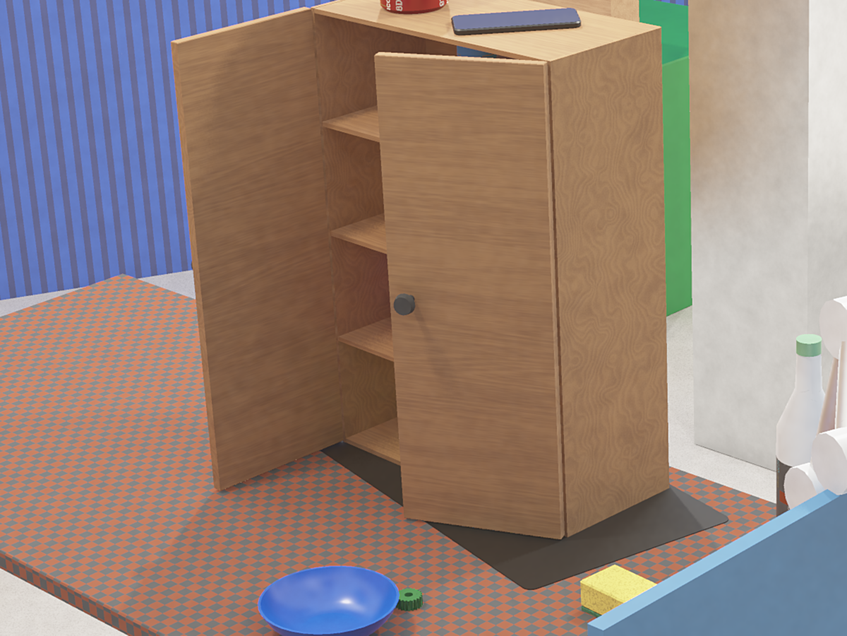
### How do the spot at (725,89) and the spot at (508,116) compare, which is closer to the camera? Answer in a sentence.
Of the spot at (508,116) and the spot at (725,89), the one nearer the lens is the spot at (508,116).

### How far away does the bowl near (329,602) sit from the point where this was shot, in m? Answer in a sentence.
Along the camera's viewing axis, the bowl near (329,602) is 2.8 meters out.

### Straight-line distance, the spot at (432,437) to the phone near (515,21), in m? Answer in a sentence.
The 3D distance between the spot at (432,437) and the phone near (515,21) comes to 0.5 meters.

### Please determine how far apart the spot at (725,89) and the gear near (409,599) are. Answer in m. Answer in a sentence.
The distance separating the spot at (725,89) and the gear near (409,599) is roughly 2.3 meters.

